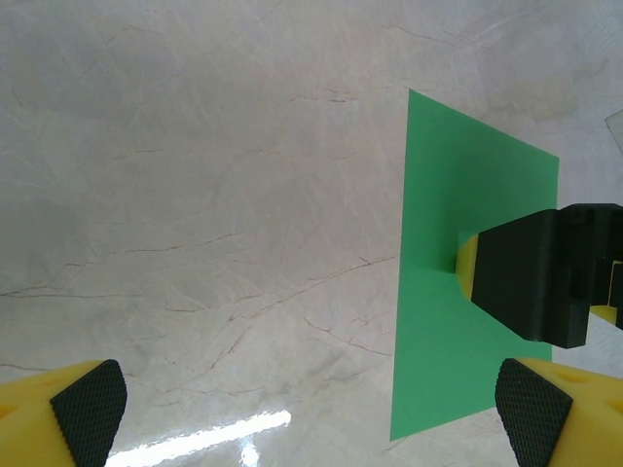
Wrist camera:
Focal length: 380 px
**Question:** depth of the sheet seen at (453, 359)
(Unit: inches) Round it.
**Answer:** 9 in, roughly.

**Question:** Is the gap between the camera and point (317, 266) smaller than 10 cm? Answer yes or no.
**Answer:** No

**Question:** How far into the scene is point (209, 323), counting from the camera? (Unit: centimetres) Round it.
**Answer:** Somewhere near 14 cm.

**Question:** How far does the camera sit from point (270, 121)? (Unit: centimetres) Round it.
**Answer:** Approximately 16 cm.

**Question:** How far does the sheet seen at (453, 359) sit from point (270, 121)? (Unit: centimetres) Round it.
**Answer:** Roughly 18 cm.

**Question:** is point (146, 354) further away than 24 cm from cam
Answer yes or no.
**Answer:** No

